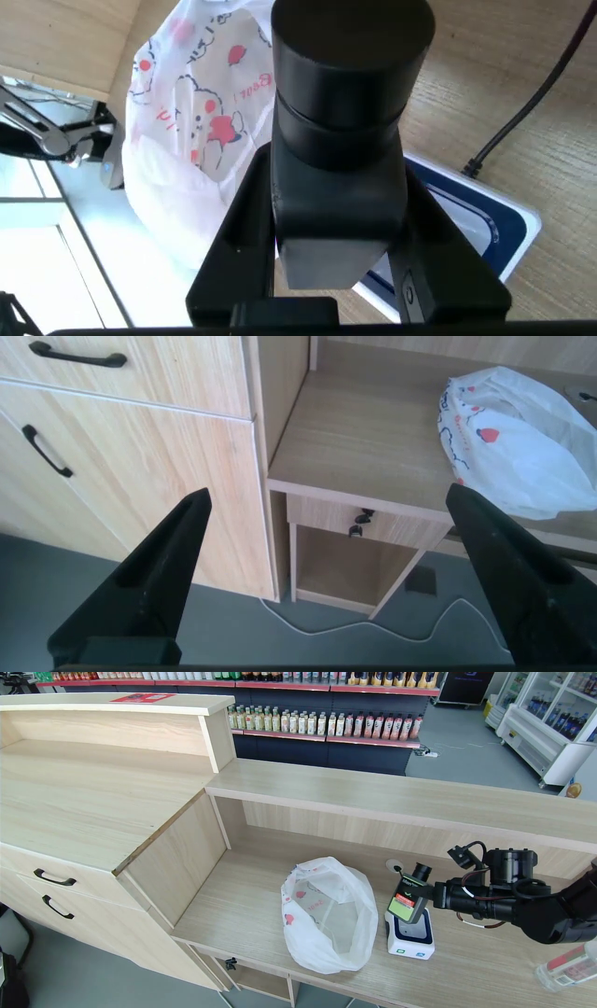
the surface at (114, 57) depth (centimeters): 57.6
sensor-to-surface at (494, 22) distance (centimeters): 22.6
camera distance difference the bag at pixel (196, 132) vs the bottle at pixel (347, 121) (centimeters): 33.9
